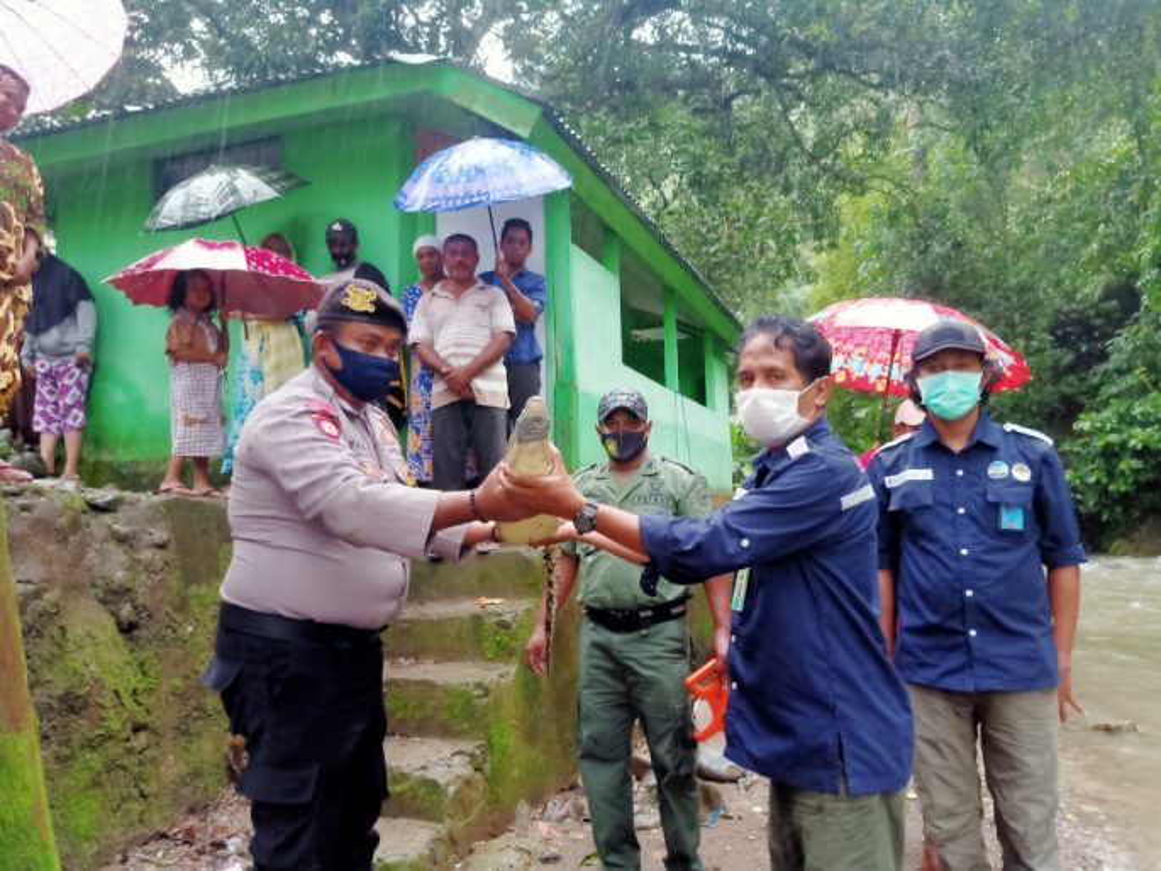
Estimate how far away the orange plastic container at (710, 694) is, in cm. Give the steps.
Edges: (703, 664), (714, 735)
Actual size ~ 24.2 cm
Size in the image = sqrt((714 - 703)**2 + (735 - 664)**2) = 72 px
Focal length ~ 950 px
Depth = focal length * actual size / size in the image = 950 * 24.2 / 72 = 319.3 cm
